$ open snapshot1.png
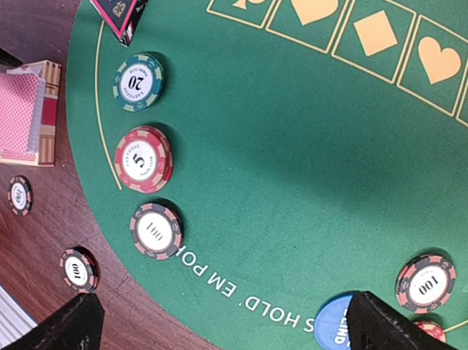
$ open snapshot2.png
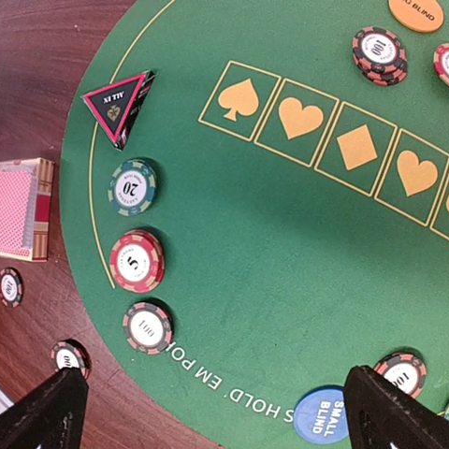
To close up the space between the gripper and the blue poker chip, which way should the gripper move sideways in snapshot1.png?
left
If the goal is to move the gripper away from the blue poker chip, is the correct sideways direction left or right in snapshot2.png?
right
